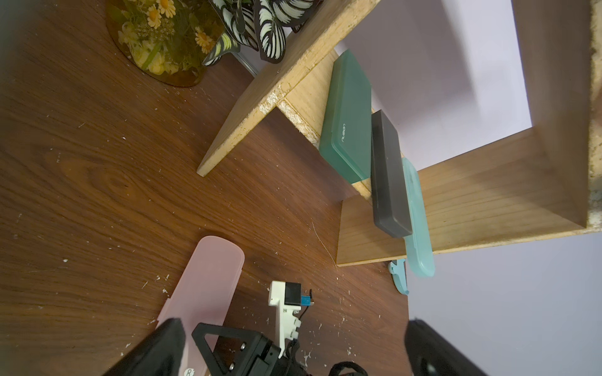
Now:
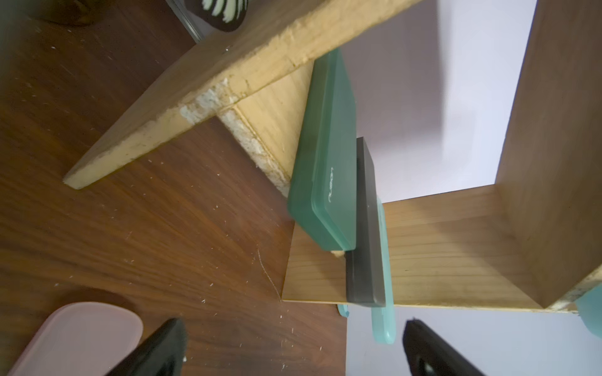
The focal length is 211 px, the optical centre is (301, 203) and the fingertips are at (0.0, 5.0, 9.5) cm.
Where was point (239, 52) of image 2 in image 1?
[284, 71]
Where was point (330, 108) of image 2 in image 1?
[342, 90]
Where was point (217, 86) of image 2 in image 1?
[276, 89]
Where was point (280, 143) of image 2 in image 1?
[311, 116]
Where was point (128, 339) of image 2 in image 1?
[237, 261]
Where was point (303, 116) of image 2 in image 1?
[327, 100]
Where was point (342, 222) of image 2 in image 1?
[354, 157]
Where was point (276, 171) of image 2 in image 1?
[311, 132]
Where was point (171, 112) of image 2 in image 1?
[255, 110]
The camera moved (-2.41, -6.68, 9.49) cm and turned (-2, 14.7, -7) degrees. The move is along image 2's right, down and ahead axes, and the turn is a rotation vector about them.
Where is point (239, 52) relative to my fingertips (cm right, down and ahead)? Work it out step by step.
Match in image 1: (284, 71)
Lens distortion: small
Corrected for the turn = (284, 71) rotated by (2, -14.7, 7) degrees = (245, 49)
Disparity in x = 245 − 239 = 6 px, too small to triangulate
Estimated depth ≈ 9.9 cm
Right of the camera ≈ -2.9 cm
Down from the camera ≈ -6.6 cm
Offset = (right, down, depth) − fingertips = (-2.9, -6.6, 9.9) − (0.0, 5.0, 9.5) = (-2.9, -11.6, 0.4) cm
Between the fingers? no
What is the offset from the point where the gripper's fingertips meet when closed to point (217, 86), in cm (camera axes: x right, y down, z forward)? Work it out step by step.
Match in image 1: (276, 89)
Lens distortion: small, but non-square pixels can throw off triangulation
Estimated depth ≈ 10.1 cm
Right of the camera ≈ -4.0 cm
Down from the camera ≈ -5.3 cm
Offset = (right, down, depth) − fingertips = (-4.0, -5.3, 10.1) − (0.0, 5.0, 9.5) = (-4.0, -10.3, 0.6) cm
Between the fingers? no
